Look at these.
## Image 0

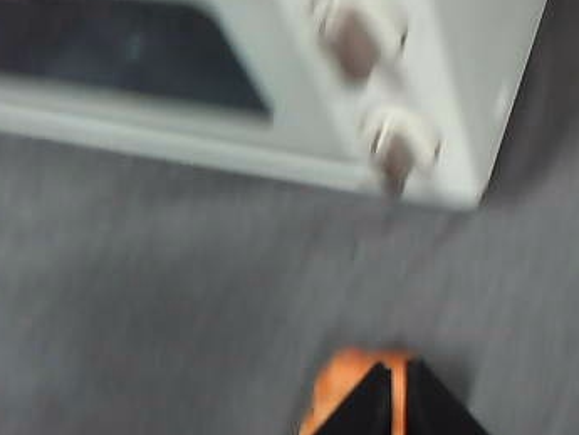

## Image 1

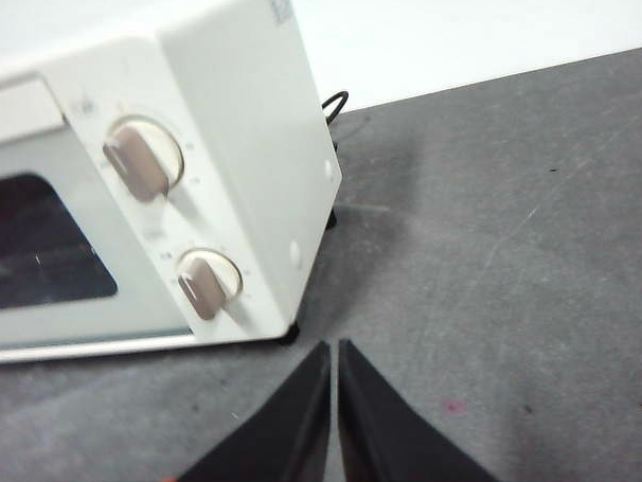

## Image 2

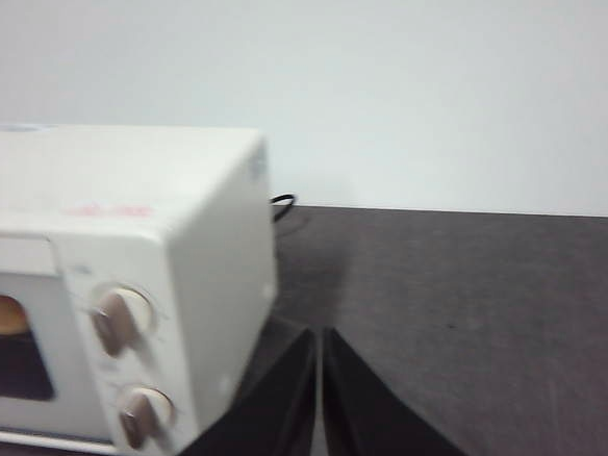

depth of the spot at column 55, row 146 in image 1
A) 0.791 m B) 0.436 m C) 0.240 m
C) 0.240 m
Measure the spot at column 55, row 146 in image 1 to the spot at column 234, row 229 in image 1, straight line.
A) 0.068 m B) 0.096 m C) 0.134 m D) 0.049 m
B) 0.096 m
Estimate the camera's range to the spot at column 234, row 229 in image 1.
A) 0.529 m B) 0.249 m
B) 0.249 m
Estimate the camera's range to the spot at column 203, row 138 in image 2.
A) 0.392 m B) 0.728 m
A) 0.392 m
